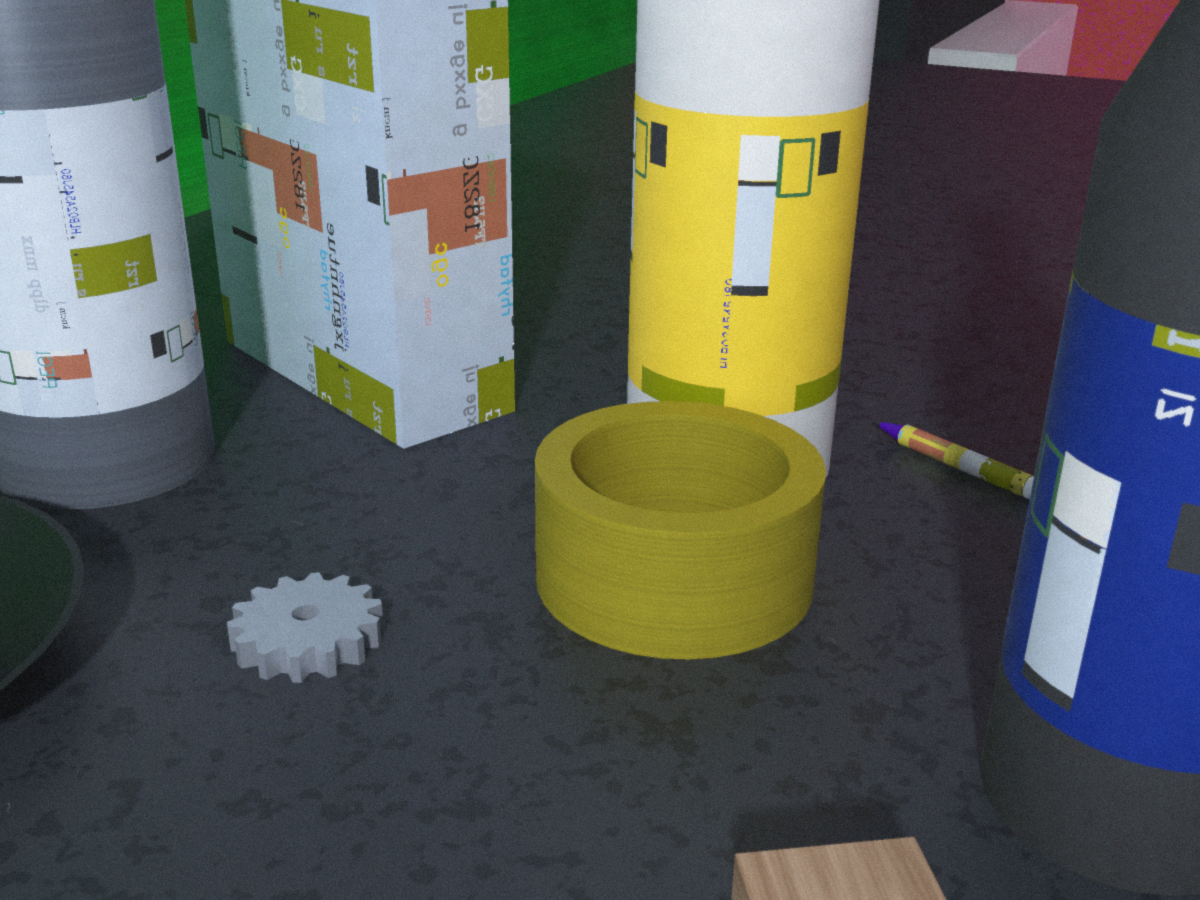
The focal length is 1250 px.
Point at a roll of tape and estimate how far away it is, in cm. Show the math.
Position in the image: (677, 558)
Edges: (536, 530), (819, 530)
Size in the image = 819 − 536 = 283 px
True size ≈ 9.5 cm
Distance from the camera = focal length × true size ÷ size in the image = 1250 × 9.5 ÷ 283 = 42.0 cm
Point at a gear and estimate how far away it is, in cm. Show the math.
Position in the image: (305, 627)
Edges: (229, 638), (382, 616)
Size in the image = √((382 − 229)² + (638 − 616)²) = 155 px
True size ≈ 5.0 cm
Distance from the camera = focal length × true size ÷ size in the image = 1250 × 5.0 ÷ 155 = 40.3 cm
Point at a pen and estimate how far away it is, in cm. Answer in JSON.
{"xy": [961, 458], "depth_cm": 53.1}
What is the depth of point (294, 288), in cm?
58.2
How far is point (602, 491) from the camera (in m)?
0.471
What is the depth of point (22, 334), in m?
0.463
